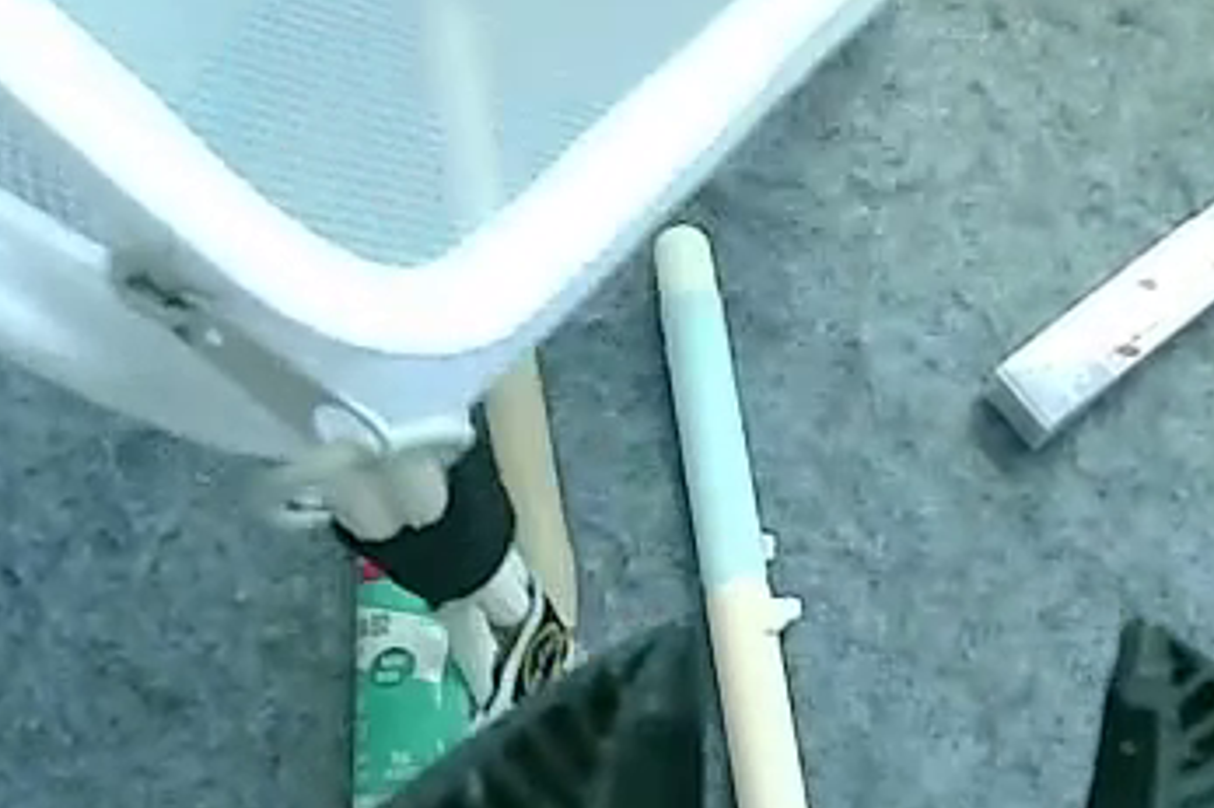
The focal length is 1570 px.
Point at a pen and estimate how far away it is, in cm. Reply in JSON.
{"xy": [722, 589], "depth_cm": 28.2}
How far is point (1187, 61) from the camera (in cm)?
33.7
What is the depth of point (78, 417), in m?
0.290
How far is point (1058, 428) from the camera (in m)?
0.298
